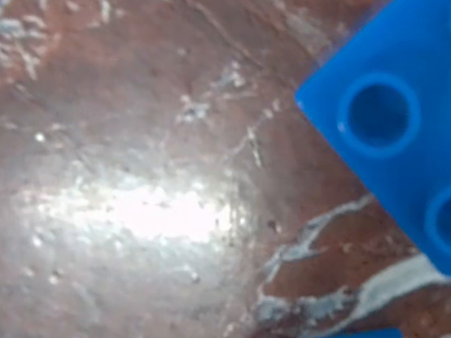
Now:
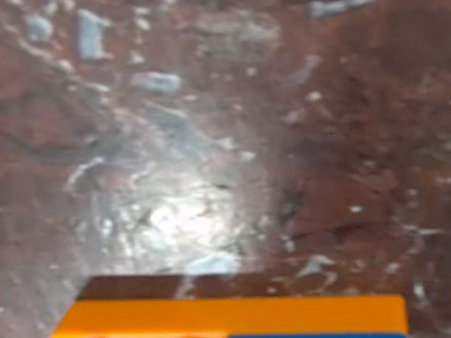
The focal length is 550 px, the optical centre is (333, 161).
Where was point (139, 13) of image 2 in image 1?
out of view
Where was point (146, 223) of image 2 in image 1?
out of view
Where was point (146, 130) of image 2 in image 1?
out of view
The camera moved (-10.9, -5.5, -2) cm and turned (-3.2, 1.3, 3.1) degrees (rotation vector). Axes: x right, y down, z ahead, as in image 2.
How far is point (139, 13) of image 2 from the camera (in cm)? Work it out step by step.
Same point in image 1: out of view, so can't triangulate
Estimated depth: about 8.6 cm
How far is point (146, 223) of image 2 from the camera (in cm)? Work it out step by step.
Same point in image 1: out of view, so can't triangulate
Estimated depth: about 10.0 cm
